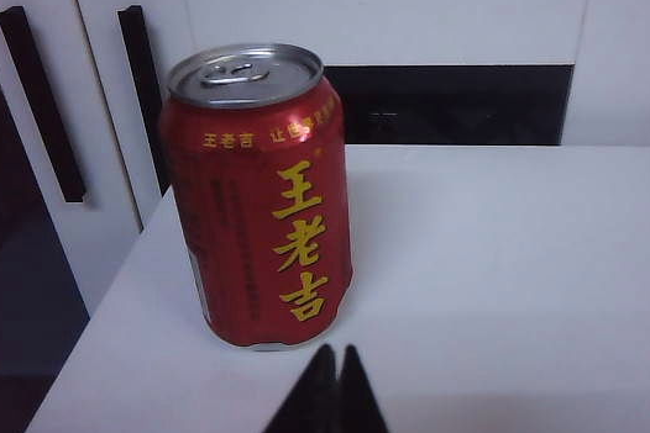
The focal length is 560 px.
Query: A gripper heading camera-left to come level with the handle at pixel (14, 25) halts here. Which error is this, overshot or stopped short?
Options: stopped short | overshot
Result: stopped short
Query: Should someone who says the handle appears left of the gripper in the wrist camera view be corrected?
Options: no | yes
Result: no
